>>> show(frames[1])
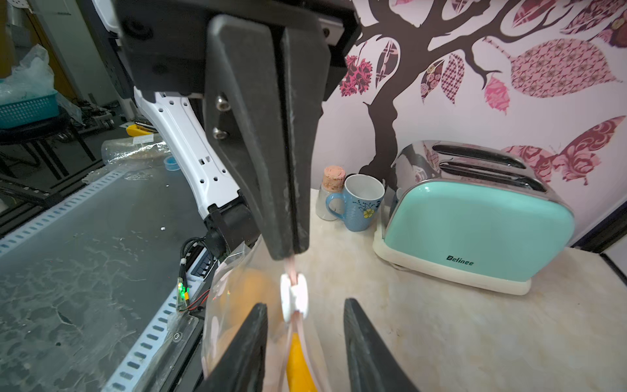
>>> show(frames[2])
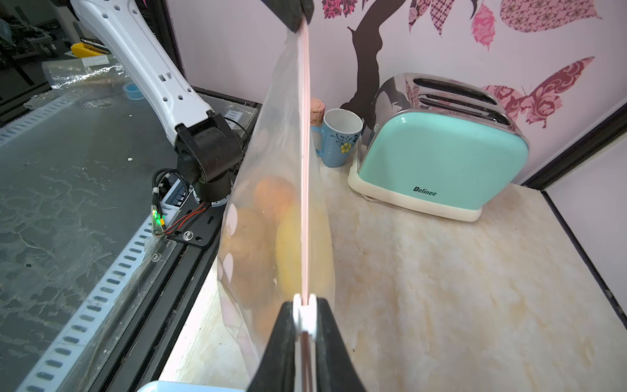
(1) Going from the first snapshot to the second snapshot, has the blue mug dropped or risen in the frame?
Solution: Risen
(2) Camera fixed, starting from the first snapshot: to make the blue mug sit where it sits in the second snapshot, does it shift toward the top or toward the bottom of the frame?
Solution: Toward the top
